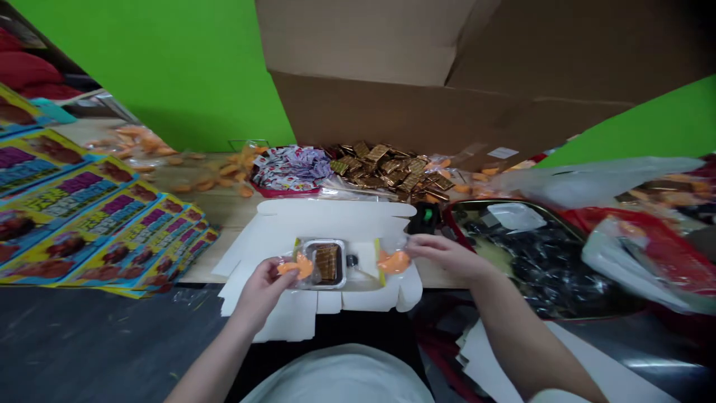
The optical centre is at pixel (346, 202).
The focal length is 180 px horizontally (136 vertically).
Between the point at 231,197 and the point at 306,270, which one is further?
the point at 231,197

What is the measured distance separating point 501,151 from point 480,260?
1.901ft

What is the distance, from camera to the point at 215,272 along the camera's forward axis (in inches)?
16.42

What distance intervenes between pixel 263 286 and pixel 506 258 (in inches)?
23.22

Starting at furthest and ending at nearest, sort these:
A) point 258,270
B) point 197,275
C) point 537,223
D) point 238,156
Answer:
point 238,156, point 537,223, point 197,275, point 258,270

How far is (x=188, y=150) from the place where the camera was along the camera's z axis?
0.719 m

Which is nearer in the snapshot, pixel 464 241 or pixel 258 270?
pixel 258 270

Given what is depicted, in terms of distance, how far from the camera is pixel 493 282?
0.243 metres

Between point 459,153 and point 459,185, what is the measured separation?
5.91 inches

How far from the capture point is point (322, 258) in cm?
40.2

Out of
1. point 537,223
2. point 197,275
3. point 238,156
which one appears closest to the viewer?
point 197,275

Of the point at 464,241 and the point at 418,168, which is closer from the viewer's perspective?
the point at 464,241

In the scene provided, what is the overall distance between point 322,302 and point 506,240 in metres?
0.527

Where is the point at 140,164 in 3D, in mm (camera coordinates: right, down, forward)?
(-771, -190, 663)

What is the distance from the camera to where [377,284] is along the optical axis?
387mm

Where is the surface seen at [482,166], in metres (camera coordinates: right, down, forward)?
(0.514, -0.182, 0.666)

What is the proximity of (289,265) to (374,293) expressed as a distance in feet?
0.692

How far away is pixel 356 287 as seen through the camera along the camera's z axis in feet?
1.242

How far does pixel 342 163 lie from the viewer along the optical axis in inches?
22.55

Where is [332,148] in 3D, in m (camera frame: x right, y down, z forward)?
(-0.049, -0.274, 0.671)

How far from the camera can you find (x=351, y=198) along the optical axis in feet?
1.819

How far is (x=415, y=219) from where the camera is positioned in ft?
1.600

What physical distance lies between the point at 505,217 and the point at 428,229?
0.859 feet
